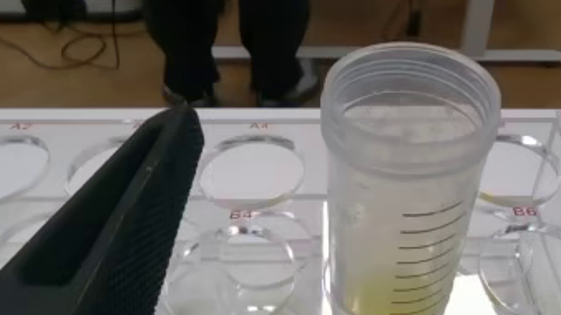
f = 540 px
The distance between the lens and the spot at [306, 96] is 1.45 m.
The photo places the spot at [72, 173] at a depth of 0.17 m.
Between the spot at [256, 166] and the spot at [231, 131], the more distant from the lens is the spot at [256, 166].
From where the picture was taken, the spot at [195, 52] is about 1.32 m away.
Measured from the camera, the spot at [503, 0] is 1.86 m away.
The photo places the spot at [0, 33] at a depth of 1.90 m.
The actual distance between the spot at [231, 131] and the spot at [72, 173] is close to 0.05 m.
